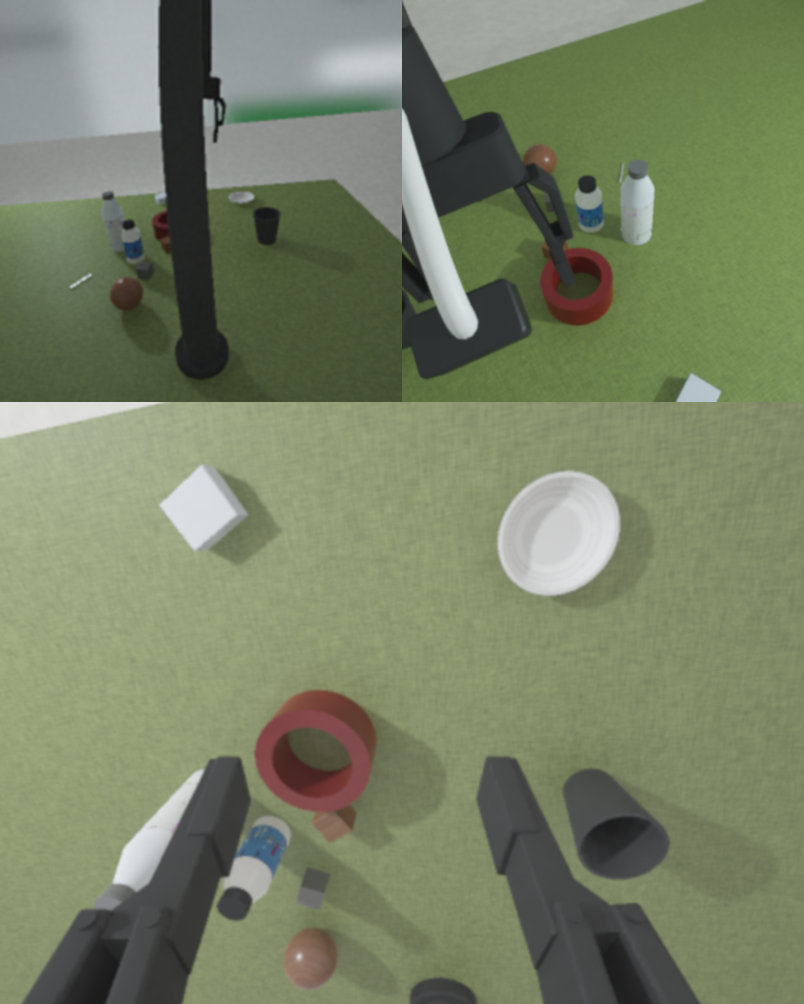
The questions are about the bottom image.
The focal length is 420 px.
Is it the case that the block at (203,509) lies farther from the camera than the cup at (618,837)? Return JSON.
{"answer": false}
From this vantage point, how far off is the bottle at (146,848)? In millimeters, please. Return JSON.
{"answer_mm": 342}
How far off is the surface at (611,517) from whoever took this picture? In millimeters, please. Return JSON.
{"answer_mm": 313}
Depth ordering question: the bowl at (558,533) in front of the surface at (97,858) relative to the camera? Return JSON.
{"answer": true}
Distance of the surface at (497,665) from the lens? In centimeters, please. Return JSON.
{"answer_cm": 38.2}
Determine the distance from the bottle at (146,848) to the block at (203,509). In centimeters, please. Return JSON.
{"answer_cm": 28.6}
